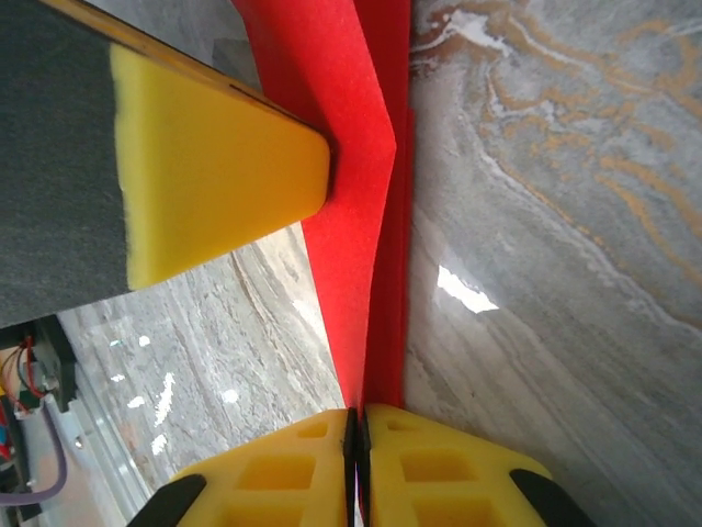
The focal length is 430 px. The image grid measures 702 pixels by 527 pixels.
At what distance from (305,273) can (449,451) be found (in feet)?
0.167

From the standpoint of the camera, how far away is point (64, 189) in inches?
2.39

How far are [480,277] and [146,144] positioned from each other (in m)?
0.055

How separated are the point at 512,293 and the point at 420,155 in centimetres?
2.8

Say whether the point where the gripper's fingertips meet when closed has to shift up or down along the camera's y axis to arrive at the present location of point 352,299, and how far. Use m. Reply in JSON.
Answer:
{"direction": "up", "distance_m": 0.028}

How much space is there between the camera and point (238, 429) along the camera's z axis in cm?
14.4

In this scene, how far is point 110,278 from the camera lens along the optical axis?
0.066 metres

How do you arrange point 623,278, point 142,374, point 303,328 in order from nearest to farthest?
point 623,278 → point 303,328 → point 142,374

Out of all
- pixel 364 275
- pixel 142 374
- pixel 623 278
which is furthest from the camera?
pixel 142 374

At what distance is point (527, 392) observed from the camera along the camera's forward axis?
6.9cm

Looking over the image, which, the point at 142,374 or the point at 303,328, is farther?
the point at 142,374

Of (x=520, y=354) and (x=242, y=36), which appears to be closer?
(x=520, y=354)

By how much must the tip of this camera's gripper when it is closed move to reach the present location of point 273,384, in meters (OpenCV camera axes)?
(-0.024, -0.001, 0.029)

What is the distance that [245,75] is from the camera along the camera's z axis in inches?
4.11

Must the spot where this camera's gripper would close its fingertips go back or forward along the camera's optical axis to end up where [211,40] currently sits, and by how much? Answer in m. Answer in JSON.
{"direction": "forward", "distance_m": 0.019}

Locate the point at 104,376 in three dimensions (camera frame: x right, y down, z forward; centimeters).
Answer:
(-14.8, 6.7, 25.4)

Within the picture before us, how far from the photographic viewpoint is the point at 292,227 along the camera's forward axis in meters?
0.103

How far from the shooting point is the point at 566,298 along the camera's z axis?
0.203ft

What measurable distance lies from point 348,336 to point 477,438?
0.107ft

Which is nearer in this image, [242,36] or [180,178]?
[180,178]

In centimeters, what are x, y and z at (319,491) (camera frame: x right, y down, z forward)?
(-0.5, 3.2, 6.0)

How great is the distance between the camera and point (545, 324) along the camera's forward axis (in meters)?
0.065

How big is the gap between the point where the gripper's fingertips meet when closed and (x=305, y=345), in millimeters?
25

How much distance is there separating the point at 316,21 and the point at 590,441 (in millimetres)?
83

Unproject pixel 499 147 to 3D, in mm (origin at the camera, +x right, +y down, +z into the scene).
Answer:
(22, -18, 64)

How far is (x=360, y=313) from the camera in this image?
0.283 ft

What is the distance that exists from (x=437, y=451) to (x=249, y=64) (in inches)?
3.70
